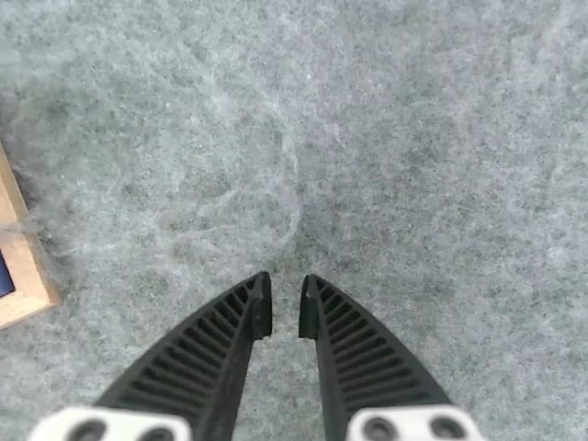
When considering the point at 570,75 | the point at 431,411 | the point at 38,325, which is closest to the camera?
the point at 431,411

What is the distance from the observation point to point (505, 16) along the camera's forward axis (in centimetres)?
18.0

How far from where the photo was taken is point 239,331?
10.6 cm

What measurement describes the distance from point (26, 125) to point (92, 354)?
0.308 feet

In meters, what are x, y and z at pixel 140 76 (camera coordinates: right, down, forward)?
(-0.067, -0.059, 0.170)

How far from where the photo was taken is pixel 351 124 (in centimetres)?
17.2

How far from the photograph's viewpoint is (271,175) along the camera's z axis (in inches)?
6.58

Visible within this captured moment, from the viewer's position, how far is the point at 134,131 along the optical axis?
0.549 feet

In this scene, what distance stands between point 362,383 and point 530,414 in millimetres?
116

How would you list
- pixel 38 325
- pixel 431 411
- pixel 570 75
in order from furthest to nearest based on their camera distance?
pixel 570 75, pixel 38 325, pixel 431 411

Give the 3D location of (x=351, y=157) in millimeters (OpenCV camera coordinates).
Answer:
(20, -26, 170)

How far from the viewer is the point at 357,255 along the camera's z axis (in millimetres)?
166

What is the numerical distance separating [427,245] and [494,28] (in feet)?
0.33

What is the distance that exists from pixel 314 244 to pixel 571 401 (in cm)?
12.0

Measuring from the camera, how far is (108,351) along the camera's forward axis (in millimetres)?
158

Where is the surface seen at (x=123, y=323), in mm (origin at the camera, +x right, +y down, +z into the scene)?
(-69, 39, 159)

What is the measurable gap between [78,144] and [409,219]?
13.6 centimetres

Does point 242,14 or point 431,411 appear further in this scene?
point 242,14

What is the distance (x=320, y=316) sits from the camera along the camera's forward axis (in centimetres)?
11.3

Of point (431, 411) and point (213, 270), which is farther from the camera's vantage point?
point (213, 270)

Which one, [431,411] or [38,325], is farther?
[38,325]

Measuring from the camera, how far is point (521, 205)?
0.17m

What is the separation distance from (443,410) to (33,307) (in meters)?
0.14
